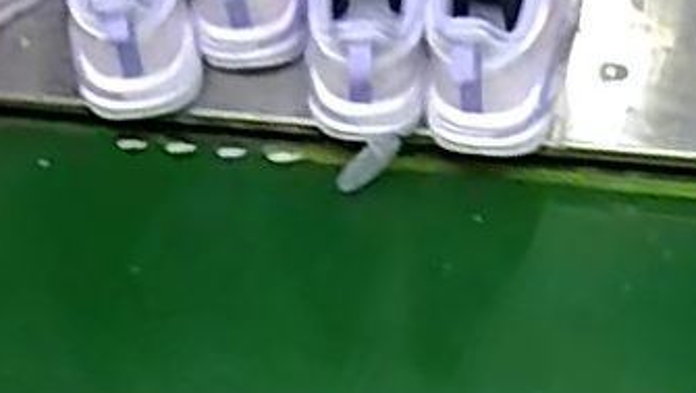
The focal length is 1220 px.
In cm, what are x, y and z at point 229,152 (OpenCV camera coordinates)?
(-7.3, -2.7, 75.4)

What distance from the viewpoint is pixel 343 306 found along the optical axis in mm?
687

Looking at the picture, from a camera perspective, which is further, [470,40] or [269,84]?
[269,84]

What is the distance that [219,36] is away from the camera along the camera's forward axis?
2.346 ft

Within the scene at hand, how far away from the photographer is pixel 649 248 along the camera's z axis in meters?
0.693

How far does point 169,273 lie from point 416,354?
153mm

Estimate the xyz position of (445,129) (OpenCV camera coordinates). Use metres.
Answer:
(0.056, -0.038, 0.692)

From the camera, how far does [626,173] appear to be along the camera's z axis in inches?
28.26

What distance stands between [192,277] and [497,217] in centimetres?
18.1

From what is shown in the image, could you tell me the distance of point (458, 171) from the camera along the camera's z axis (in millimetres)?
730

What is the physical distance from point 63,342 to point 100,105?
14.3 cm

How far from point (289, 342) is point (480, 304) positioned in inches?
4.26

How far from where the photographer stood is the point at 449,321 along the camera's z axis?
2.218 feet

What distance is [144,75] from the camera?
0.705 m

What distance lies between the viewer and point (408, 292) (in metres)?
0.688

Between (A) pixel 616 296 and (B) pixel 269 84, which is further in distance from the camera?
(B) pixel 269 84

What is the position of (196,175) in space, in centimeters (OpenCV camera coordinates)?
(-9.3, -1.3, 74.7)

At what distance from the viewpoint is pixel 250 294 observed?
696 millimetres

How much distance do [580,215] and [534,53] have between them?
0.103 metres

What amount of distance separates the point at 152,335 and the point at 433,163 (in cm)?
19.4
